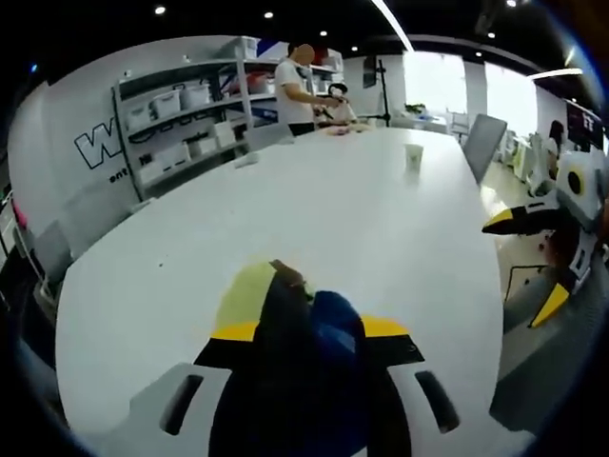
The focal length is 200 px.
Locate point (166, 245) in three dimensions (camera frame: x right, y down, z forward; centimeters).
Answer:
(-35.8, 4.3, 41.8)

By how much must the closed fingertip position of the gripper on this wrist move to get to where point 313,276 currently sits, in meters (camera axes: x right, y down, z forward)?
(0.010, 0.021, 0.168)

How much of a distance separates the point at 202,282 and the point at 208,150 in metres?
2.463

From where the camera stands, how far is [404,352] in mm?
67

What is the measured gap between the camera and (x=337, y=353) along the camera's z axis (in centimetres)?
14.7

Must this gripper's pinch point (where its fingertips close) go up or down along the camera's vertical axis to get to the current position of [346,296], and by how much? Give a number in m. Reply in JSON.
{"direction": "down", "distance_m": 0.040}

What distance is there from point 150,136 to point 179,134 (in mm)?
433

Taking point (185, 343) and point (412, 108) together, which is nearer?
point (185, 343)

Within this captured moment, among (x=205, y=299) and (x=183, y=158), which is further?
(x=183, y=158)

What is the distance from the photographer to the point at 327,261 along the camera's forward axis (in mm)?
315

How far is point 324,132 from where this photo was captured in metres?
1.523

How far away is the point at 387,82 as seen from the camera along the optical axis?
13.464 ft

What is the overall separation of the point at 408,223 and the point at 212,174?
0.903m

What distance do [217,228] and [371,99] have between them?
5.308 meters

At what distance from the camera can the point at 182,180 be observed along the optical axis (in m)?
2.291

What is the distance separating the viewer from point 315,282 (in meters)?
0.283

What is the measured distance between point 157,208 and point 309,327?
819 mm

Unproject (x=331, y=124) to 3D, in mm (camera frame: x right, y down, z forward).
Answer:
(238, -1074, 1888)

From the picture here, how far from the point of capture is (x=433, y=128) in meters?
2.502

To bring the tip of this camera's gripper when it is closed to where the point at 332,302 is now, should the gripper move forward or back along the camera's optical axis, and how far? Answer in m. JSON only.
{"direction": "forward", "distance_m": 0.089}

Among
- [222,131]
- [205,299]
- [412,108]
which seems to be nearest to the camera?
[205,299]

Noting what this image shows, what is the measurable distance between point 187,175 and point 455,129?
5.843 m

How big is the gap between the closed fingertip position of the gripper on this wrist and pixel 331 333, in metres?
0.066

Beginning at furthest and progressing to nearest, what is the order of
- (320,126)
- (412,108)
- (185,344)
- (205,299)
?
(412,108) > (320,126) > (205,299) > (185,344)

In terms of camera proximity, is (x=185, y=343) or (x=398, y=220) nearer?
(x=185, y=343)

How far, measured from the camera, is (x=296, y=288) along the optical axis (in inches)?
8.26

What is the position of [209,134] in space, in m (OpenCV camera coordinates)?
(-1.412, -1.333, 2.414)
